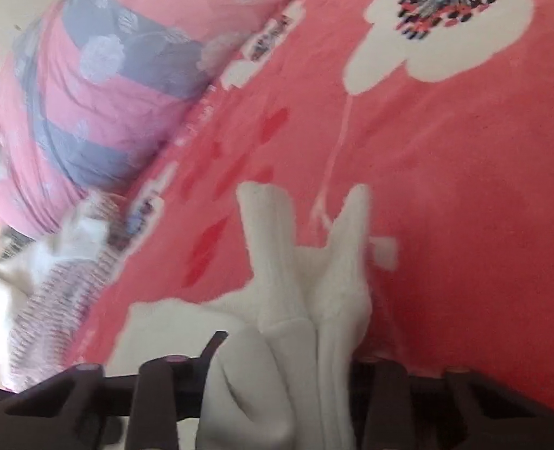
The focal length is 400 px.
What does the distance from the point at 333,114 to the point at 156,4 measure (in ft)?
2.08

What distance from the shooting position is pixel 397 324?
13.8 cm

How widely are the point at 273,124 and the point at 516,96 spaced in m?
0.28

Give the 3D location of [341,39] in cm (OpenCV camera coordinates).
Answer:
(6.6, -19.1, 38.3)

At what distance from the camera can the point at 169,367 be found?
88 millimetres

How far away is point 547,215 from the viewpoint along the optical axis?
0.363ft

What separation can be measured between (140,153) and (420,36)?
0.76 metres

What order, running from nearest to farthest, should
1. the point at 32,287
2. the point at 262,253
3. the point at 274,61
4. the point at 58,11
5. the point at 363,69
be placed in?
the point at 262,253
the point at 363,69
the point at 274,61
the point at 32,287
the point at 58,11

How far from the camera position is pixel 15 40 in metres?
1.37

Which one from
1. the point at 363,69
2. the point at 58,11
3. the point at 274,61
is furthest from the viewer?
the point at 58,11

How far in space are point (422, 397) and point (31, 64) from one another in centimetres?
105.1

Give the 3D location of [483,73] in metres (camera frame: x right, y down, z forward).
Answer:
(0.105, -0.079, 0.178)

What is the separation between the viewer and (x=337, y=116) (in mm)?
293

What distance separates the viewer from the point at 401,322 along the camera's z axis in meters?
0.14

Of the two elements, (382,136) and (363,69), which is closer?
(382,136)

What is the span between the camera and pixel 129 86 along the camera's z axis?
788mm

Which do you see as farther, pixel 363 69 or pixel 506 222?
pixel 363 69

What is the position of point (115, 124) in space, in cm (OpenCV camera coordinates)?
(-35.2, -22.5, 82.4)

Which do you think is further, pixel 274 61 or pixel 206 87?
pixel 206 87

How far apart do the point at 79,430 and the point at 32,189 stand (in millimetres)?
970

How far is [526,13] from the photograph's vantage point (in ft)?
0.57

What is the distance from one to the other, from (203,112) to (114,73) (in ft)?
0.76

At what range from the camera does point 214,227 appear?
1.214 ft
